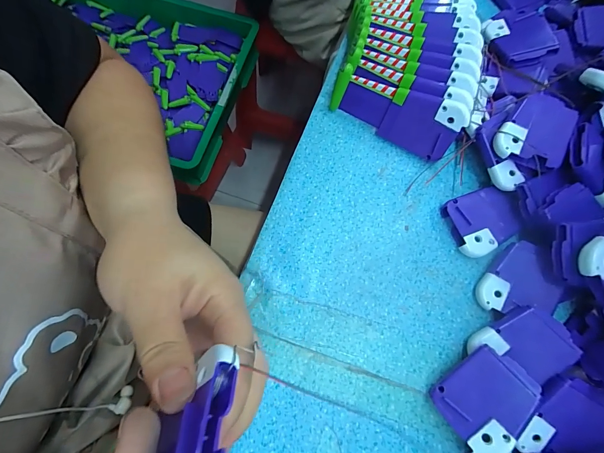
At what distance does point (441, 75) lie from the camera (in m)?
0.274

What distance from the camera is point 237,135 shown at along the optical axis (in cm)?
109.4

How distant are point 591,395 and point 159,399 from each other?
26.3cm

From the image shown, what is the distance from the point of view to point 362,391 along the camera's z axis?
23.2 centimetres

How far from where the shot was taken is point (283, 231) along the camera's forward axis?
0.271m

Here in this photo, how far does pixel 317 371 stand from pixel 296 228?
0.374ft

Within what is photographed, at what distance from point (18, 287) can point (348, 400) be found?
0.225 metres

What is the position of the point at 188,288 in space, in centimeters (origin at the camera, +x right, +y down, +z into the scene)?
(-5.8, 3.2, 16.1)

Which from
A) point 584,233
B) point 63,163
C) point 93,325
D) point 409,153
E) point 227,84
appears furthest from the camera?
point 227,84

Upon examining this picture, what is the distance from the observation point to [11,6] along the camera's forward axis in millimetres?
211

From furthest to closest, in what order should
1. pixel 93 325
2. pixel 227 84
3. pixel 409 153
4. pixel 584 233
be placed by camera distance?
pixel 227 84
pixel 409 153
pixel 93 325
pixel 584 233

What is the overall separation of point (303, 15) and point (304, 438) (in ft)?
2.243

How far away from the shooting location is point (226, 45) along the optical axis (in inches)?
26.23

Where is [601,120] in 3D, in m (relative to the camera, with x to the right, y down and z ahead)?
(0.258, -0.091, 0.271)

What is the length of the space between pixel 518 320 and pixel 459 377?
0.206 ft

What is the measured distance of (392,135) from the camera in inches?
11.71

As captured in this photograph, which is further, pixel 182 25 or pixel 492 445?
pixel 182 25

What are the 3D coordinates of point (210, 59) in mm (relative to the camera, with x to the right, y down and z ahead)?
(-181, -330, 621)

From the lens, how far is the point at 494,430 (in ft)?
0.670

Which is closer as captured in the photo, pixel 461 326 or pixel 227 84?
pixel 461 326

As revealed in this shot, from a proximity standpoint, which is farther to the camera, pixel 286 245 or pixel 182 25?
pixel 182 25

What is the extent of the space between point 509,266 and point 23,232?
0.335 m

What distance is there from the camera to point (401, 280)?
26.0 cm
